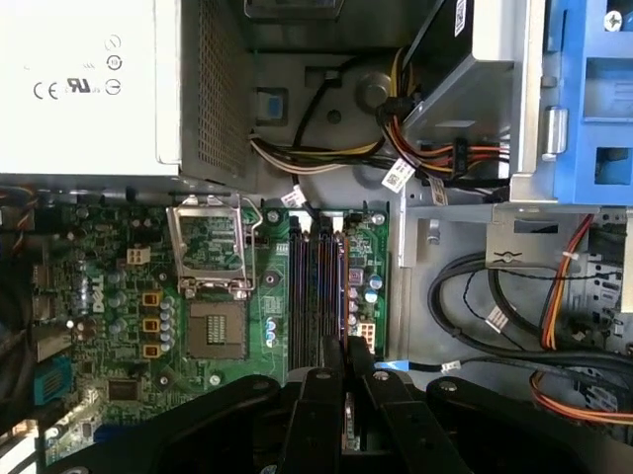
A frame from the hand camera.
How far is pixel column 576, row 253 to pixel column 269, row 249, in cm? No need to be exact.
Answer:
19 cm
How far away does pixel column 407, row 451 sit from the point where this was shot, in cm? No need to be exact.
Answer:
8 cm
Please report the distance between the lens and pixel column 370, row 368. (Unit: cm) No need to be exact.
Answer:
13 cm
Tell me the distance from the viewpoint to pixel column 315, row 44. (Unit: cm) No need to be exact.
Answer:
26 cm
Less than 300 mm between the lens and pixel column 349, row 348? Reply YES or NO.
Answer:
YES
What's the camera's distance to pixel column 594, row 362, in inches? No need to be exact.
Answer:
9 in
